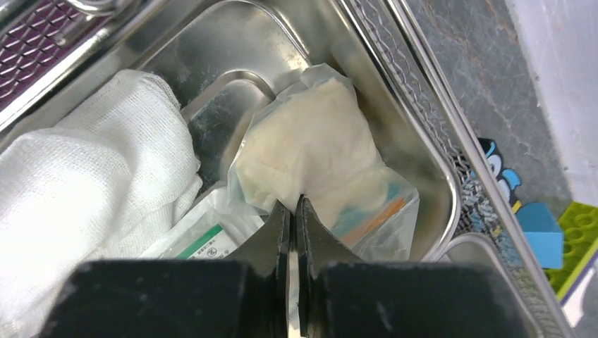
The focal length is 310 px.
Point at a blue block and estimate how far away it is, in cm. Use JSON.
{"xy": [541, 228], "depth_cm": 23.0}
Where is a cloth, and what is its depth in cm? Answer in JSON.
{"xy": [100, 182], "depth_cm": 10.5}
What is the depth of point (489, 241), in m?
0.162
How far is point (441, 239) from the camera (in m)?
0.148
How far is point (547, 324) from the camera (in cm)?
19.0
